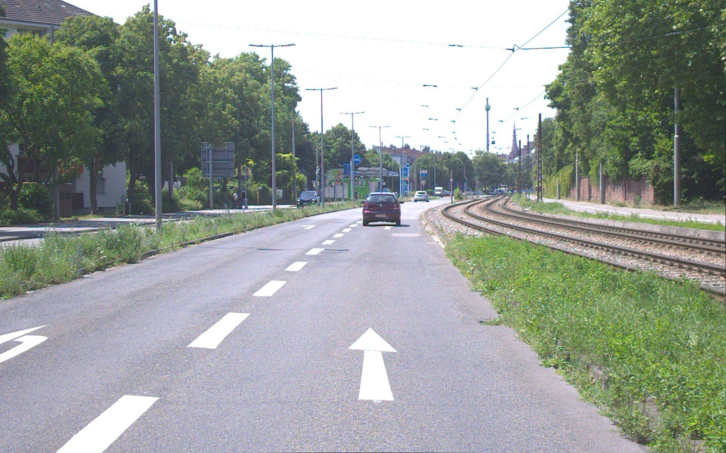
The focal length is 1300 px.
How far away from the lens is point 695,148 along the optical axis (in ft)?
227

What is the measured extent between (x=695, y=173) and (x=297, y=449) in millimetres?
63969

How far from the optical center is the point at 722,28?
54299 mm

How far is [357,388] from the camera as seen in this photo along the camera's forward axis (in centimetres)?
1013

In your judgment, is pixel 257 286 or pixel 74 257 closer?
pixel 257 286

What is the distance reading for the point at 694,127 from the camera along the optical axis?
236ft

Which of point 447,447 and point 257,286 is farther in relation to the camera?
point 257,286

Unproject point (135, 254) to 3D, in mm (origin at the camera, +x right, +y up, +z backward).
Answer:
(-4501, -650, -25912)

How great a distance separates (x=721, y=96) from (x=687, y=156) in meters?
10.1

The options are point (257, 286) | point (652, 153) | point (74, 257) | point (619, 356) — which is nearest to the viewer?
point (619, 356)

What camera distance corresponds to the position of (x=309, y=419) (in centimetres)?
874

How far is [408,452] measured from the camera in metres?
7.71

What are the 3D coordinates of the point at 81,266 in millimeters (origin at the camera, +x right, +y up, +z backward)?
(-4690, -744, -21751)

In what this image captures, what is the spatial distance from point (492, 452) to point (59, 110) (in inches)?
2177

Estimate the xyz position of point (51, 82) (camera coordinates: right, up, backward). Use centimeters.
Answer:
(-1595, 718, -6687)

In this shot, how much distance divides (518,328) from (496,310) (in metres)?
2.27

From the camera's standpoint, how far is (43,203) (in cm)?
6665

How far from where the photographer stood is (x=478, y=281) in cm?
2239

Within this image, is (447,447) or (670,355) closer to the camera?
(447,447)

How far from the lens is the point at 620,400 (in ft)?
28.5

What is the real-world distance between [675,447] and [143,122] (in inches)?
2874

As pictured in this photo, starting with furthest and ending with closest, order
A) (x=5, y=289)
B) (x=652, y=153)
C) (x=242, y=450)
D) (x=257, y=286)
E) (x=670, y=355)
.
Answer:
1. (x=652, y=153)
2. (x=257, y=286)
3. (x=5, y=289)
4. (x=670, y=355)
5. (x=242, y=450)

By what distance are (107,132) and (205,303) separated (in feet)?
173
